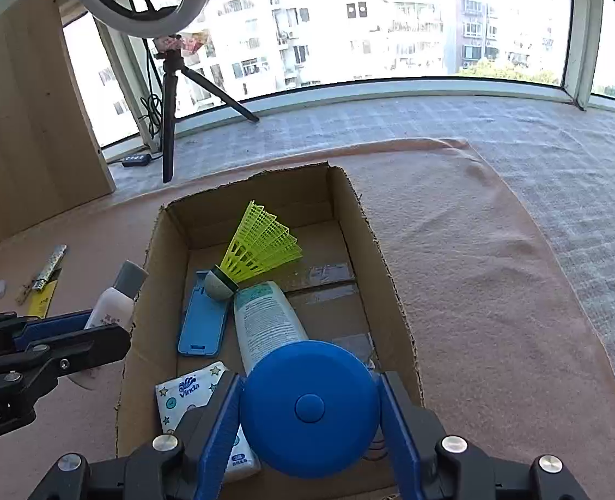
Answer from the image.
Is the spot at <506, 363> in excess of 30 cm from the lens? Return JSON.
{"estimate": false}
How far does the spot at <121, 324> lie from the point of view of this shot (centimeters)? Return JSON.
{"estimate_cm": 15.2}
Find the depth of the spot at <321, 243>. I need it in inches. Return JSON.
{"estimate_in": 12.2}
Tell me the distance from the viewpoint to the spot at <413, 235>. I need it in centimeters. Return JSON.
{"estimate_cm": 30.7}
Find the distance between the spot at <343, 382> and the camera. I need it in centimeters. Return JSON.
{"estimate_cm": 10.8}
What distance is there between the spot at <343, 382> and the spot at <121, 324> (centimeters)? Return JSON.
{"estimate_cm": 11.8}
